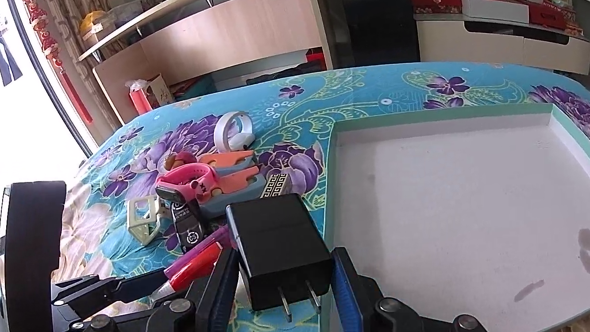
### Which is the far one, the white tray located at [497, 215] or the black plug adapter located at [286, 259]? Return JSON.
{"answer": "white tray"}

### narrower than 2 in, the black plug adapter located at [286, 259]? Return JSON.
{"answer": true}

